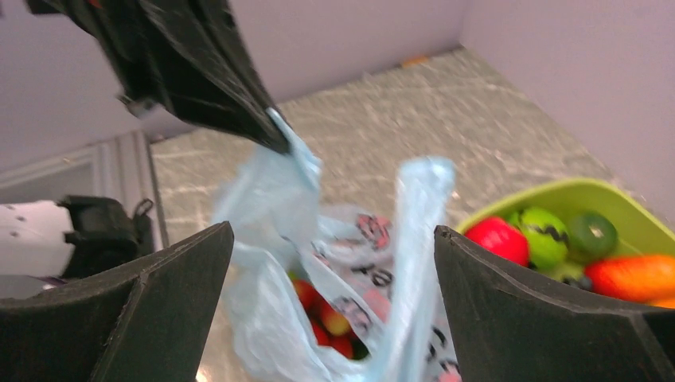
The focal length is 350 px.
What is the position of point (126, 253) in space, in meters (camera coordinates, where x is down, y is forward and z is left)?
(0.072, 0.383, 0.244)

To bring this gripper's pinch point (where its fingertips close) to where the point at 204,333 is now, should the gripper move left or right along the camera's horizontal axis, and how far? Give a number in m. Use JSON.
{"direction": "left", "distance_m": 0.044}

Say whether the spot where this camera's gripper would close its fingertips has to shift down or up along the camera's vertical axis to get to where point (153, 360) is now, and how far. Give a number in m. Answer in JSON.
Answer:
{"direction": "down", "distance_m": 0.027}

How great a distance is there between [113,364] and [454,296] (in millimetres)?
101

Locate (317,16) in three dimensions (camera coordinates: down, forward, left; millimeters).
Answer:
(-311, 617, 46)

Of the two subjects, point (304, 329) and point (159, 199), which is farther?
point (159, 199)

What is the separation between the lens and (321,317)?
1.170 feet

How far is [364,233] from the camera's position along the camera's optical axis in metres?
0.372

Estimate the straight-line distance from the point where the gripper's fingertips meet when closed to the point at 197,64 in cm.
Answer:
11.6

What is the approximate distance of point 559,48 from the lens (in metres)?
0.599

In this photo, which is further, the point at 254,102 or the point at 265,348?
the point at 265,348

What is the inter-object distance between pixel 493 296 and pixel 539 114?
0.686 m

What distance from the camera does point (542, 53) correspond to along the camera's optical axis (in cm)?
63.3

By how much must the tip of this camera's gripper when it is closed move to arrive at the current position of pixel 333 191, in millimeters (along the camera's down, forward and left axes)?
(-15, 411, 10)

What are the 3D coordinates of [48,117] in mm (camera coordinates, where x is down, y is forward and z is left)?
(-115, 547, 474)

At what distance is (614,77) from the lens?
20.96 inches

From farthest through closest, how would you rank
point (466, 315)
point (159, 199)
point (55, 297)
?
point (159, 199), point (466, 315), point (55, 297)

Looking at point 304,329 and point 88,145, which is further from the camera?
point 88,145

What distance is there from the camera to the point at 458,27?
791 mm

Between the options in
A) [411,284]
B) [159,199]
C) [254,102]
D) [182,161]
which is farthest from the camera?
[182,161]

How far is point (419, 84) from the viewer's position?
71.2 centimetres

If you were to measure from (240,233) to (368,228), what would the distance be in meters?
0.166

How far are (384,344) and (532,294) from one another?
19.9cm

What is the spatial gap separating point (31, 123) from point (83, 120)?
0.068m

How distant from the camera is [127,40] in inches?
6.88

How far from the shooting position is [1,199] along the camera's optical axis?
54.8 cm

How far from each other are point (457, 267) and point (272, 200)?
0.494 ft
